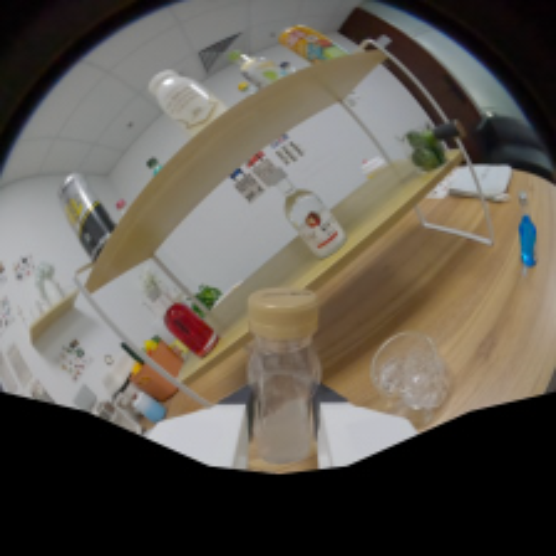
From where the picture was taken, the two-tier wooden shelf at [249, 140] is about 0.236 meters away.
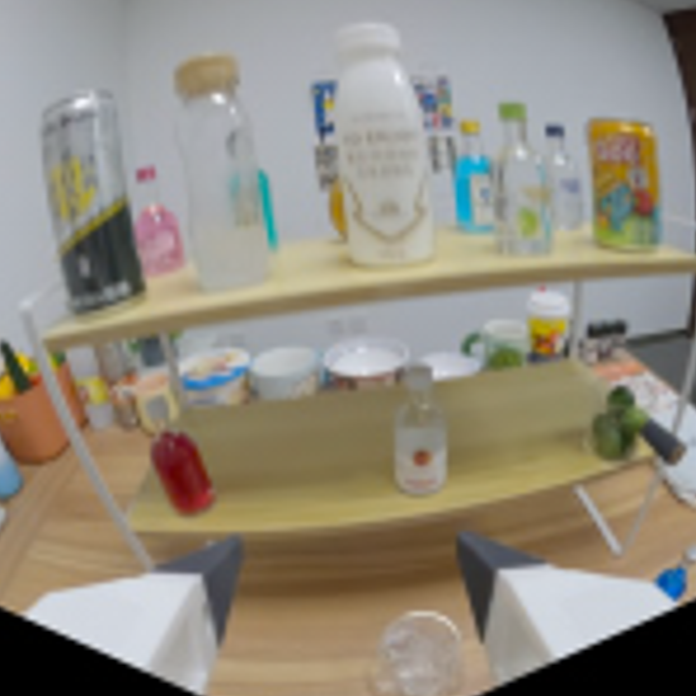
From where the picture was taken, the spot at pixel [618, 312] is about 2.248 meters away.
